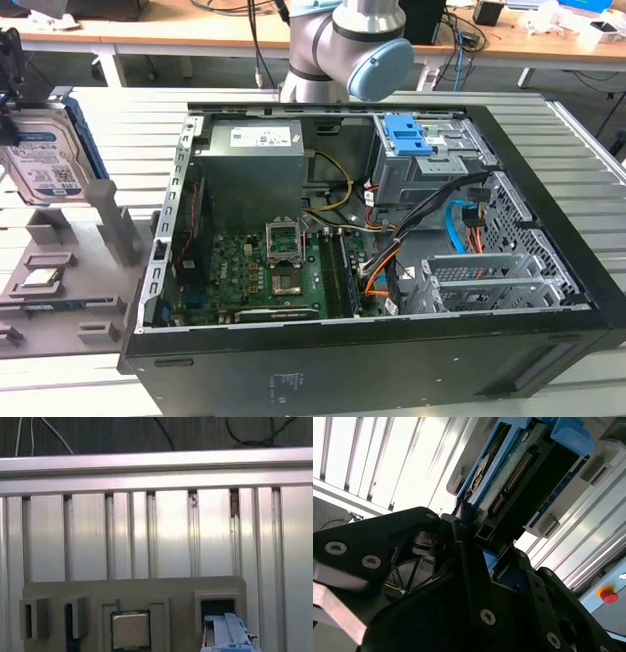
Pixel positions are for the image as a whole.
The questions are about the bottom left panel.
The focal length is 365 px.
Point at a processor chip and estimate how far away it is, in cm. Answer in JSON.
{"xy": [133, 632], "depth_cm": 32.8}
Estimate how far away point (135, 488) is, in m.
0.348
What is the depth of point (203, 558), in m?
0.348
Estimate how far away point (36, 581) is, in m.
0.342
